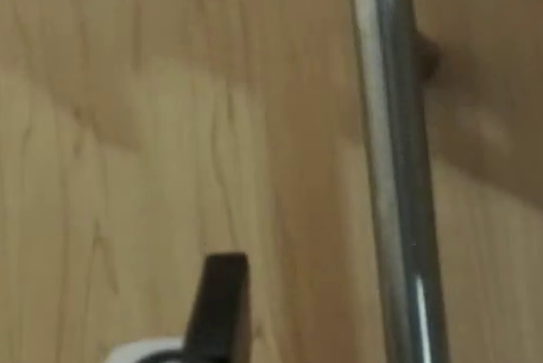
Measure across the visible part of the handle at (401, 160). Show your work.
True span ≈ 1.1 cm
Edges: (368, 164), (428, 158)
Span in pixels = sqrt((428 - 368)^2 + (164 - 158)^2) = 60 px
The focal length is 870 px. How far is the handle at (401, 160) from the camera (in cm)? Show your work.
Depth = focal length * true span / span in pixels = 870 * 1.1 / 60 = 16.0 cm
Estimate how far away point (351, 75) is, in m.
0.200
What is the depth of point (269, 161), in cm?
20.6
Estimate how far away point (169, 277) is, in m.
0.213
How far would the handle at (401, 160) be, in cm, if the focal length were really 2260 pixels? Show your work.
Depth = focal length * true span / span in pixels = 2260 * 1.1 / 60 = 41.4 cm
